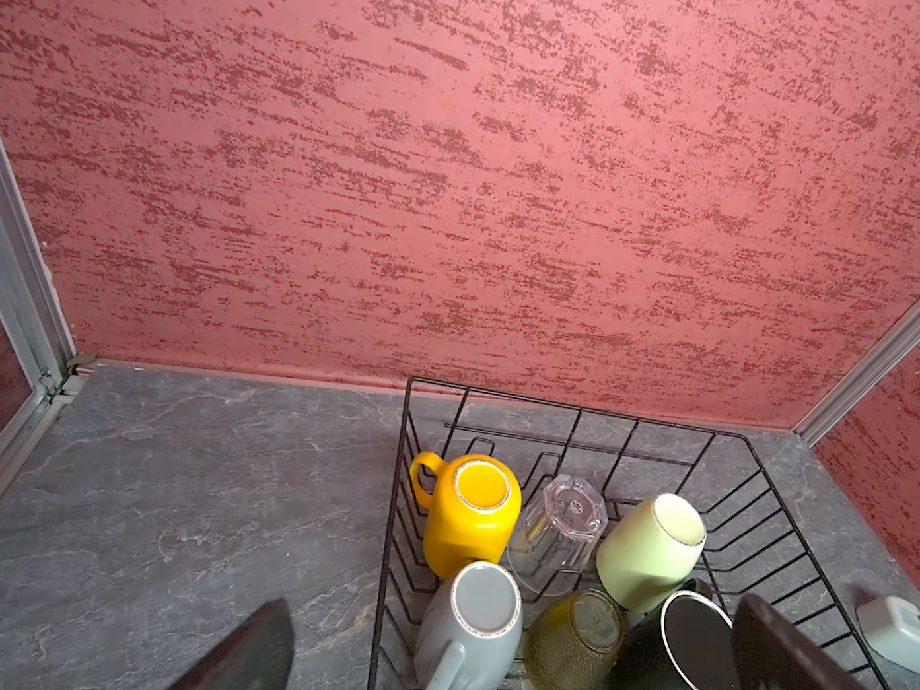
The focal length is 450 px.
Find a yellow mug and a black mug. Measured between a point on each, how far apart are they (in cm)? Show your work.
Yellow mug: pixel (473, 501), depth ≈ 38.4 cm
Black mug: pixel (672, 677), depth ≈ 33.9 cm
Offset in the image plane ≈ 19.2 cm
Depth offset = 38.4 − 33.9 = 4.5 cm
Total distance = √(offset in the image plane² + depth offset²) = √(19.2² + 4.5²) = 19.7 cm
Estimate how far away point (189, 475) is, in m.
0.449
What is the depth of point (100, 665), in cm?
32.9
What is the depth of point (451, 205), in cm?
48.6
